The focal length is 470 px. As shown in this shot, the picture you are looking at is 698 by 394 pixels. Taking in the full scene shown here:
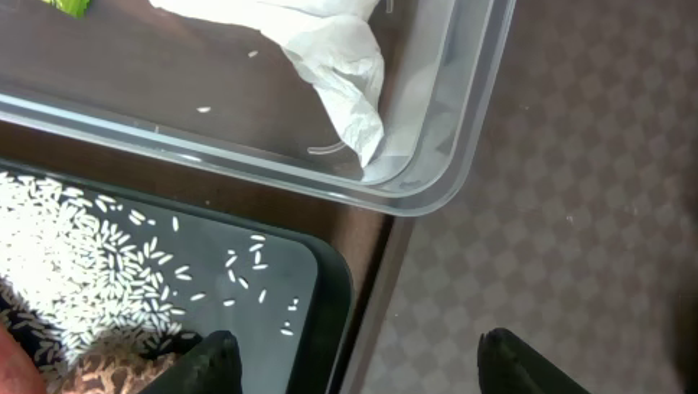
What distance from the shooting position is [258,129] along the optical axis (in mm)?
223

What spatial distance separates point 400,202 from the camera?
13.8 centimetres

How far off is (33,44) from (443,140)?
0.18 m

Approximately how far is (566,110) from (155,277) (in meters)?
0.22

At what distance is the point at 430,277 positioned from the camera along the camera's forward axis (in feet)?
0.79

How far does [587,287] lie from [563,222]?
0.04m

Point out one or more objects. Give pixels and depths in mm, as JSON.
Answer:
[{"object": "crumpled napkin", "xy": [315, 15], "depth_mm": 206}]

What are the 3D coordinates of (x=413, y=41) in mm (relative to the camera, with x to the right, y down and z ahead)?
(31, -74, 221)

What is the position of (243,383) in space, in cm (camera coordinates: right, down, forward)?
(-5.1, 8.9, 22.7)

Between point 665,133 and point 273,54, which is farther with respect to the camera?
point 665,133

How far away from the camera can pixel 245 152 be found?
0.22 metres

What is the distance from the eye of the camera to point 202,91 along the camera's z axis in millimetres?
217

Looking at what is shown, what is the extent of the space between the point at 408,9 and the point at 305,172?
13.5 centimetres

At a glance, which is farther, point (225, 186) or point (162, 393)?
point (225, 186)

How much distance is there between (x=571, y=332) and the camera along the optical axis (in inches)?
10.09

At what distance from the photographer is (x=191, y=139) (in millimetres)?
217

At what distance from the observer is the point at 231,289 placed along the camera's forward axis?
0.22 metres
